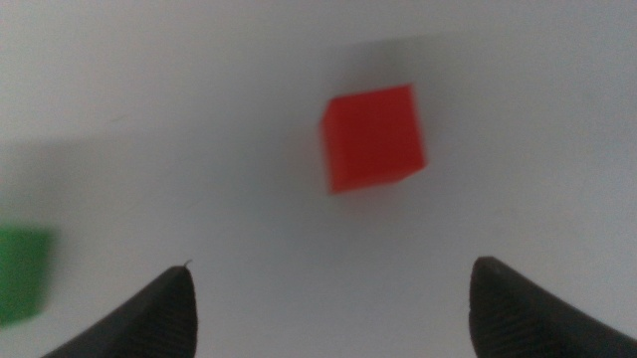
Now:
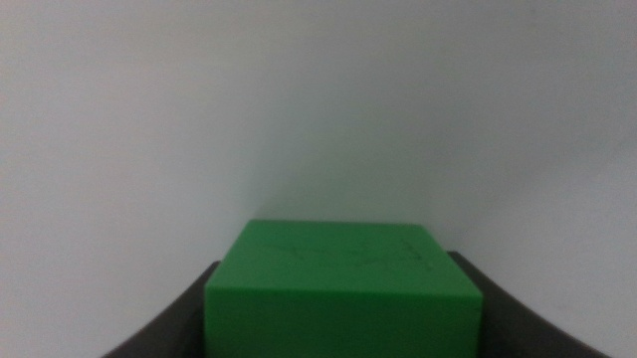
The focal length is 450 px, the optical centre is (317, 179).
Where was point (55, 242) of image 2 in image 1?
out of view
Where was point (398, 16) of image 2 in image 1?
[61, 127]
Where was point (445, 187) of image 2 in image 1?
[85, 205]
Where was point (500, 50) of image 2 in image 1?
[111, 140]
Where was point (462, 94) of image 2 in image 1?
[93, 161]
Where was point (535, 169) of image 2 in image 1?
[132, 195]
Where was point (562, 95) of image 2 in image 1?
[143, 160]
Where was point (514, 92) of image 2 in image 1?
[119, 159]
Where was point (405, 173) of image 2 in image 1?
[63, 199]
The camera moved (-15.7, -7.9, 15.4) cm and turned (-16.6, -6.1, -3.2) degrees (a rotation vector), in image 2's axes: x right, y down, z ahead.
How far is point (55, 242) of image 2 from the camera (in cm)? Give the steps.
In image 1: out of view, so can't triangulate
Depth ≈ 13.9 cm
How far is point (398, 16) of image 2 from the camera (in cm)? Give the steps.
In image 1: (61, 127)
Lens distortion: small
With the camera's turn undone = (61, 127) rotated by (16.6, 6.1, 3.2) degrees = (110, -21)
Disparity in x = 110 − 398 = -288 px
Pixels from centre = 110 − 317 = -207 px
Depth = (focal length × move right − pixels from centre × move ahead) / disparity = (450 × (-15.7) − (-207) × 15.4) / (-288) = (-7065 − (-3187.8)) / (-288) = -3877.2 / (-288) = 13.5 cm
